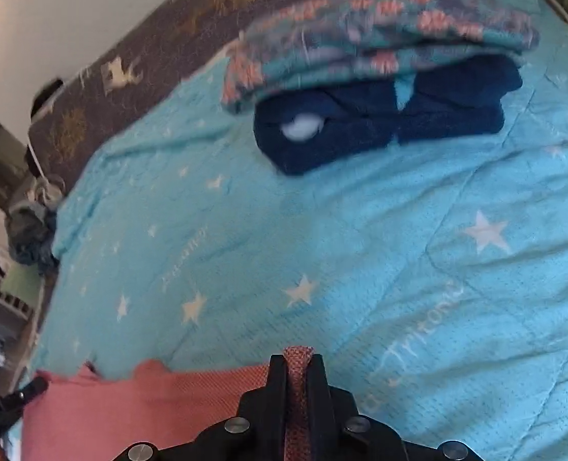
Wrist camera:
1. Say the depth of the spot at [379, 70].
6.7 inches
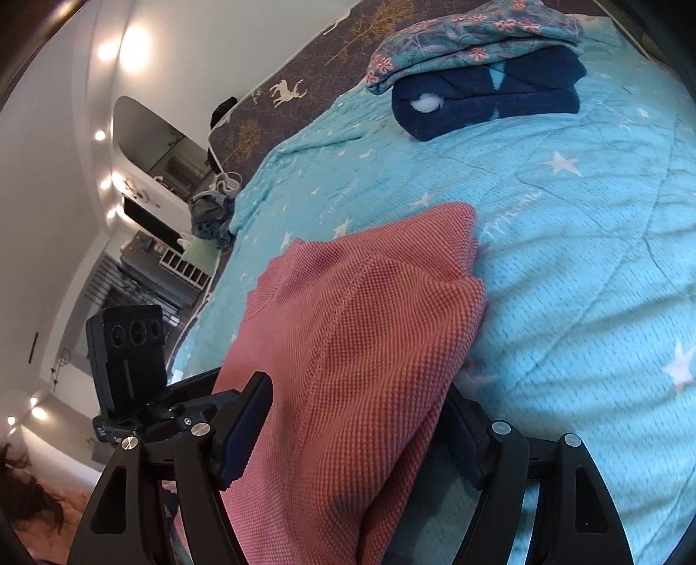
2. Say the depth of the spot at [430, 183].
7.0 inches
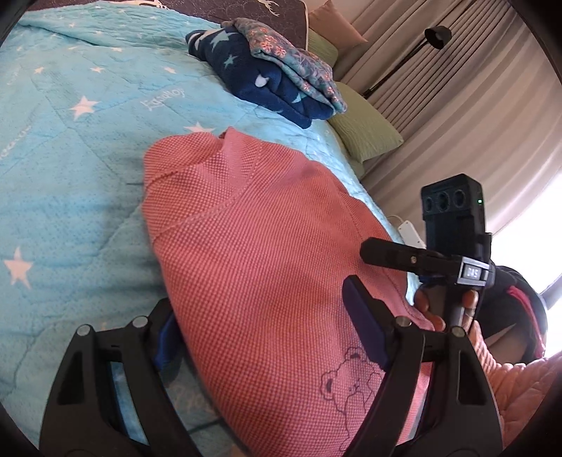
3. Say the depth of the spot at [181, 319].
2.9 inches
